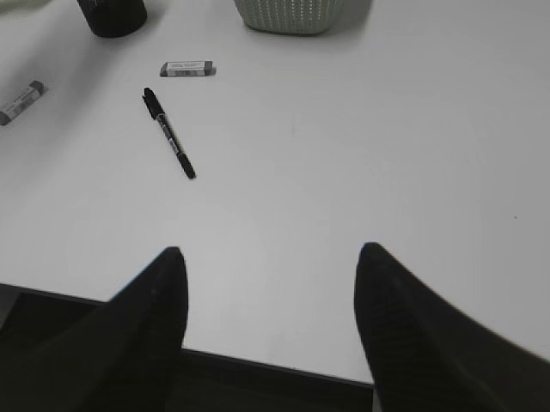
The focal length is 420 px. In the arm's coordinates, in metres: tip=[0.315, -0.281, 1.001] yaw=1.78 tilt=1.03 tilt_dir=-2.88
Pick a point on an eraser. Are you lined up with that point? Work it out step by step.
Eraser: pixel (173, 69)
Spot straight below the gripper: (299, 399)
Error right in the image ≈ -0.128 m
Error up in the image ≈ 0.351 m
Image right, in the arm's axes = (cos(yaw), sin(yaw)) = (cos(1.78), sin(1.78)) = (-0.208, 0.978)
Image up, in the arm's axes = (-sin(yaw), cos(yaw)) = (-0.978, -0.208)
Move = error right * image right + error up * image up = -0.128 * (-0.208, 0.978) + 0.351 * (-0.978, -0.208) = (-0.317, -0.198) m
Target = tip + move = (0.315, -0.281) + (-0.317, -0.198) = (-0.002, -0.479) m
Length of the move = sqrt((-0.317)^2 + (-0.198)^2) = 0.374 m
Lined up (within 0.02 m)? 0.374 >= 0.02, so no
